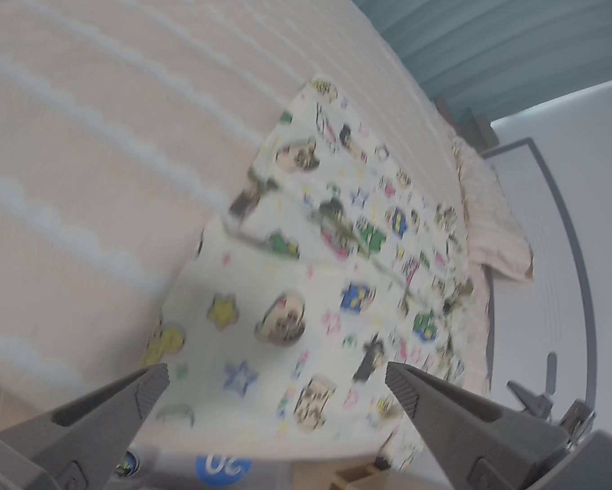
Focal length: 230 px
Prompt: Of pixel 116,372 and pixel 195,160, which lies nearer to the camera?
[A] pixel 195,160
[B] pixel 116,372
Response: B

Prompt: For this image, is pixel 312,119 less than 40 centimeters away from the camera?
[A] Yes
[B] No
Response: A

Prompt: which one closer to camera, pixel 352,288 or pixel 325,80?
[A] pixel 352,288
[B] pixel 325,80
Response: A

Prompt: How long would a straight line from pixel 195,160 to pixel 352,288 be?
[A] 39.6 centimeters
[B] 18.3 centimeters
Response: B

Prompt: i need the depth for pixel 245,410
[A] 14.2 centimeters
[B] 53.0 centimeters
[C] 27.5 centimeters
[D] 7.4 centimeters
Response: A

Prompt: Please compute the straight-line distance between pixel 452,359 and pixel 245,410.
[A] 154.2 centimeters
[B] 45.4 centimeters
[C] 102.6 centimeters
[D] 68.2 centimeters
Response: B

